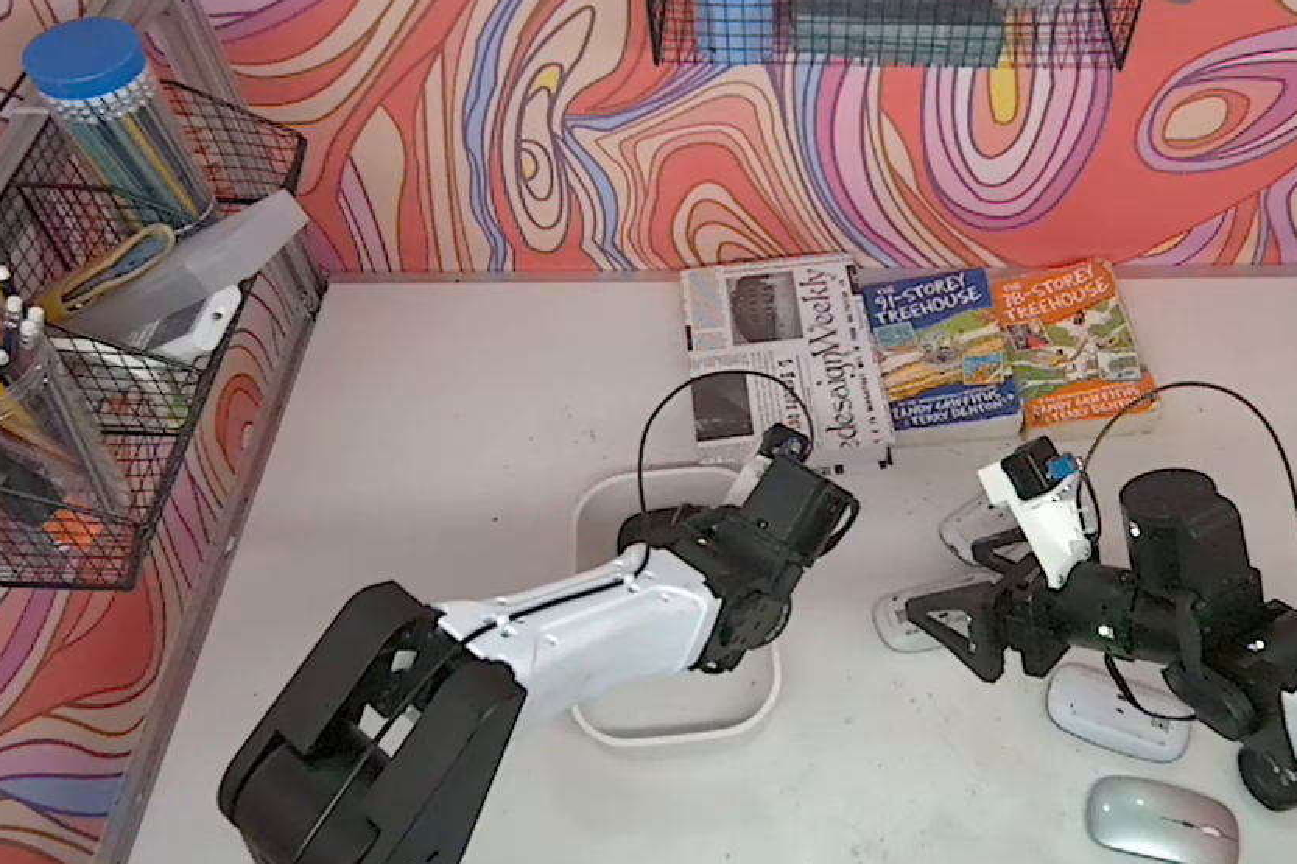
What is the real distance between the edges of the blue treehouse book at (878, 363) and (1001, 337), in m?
0.126
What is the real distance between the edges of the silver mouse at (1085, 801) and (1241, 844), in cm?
11.4
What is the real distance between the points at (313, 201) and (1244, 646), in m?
0.977
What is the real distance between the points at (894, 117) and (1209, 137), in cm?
32.0
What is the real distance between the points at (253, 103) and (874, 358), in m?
0.642
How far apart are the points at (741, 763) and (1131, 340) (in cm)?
55.6
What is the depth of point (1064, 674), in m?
0.925
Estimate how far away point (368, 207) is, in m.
1.191
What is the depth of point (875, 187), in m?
1.185
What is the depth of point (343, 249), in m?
1.231
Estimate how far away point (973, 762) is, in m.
0.894
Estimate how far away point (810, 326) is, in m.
1.130
